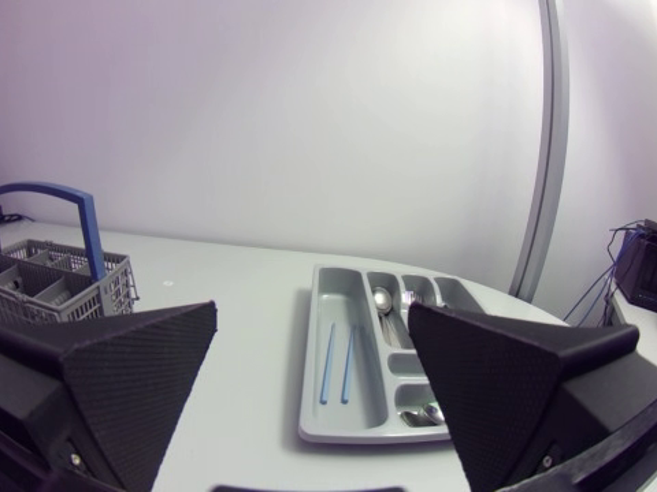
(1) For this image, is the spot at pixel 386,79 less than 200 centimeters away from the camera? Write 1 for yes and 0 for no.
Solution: 1
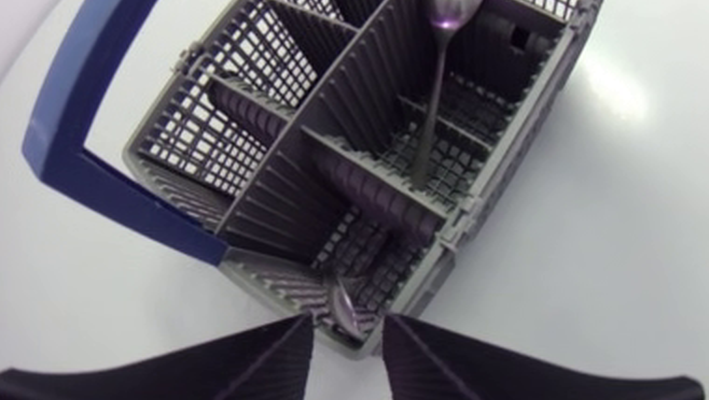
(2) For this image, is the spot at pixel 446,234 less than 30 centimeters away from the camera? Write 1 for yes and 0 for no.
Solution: 1
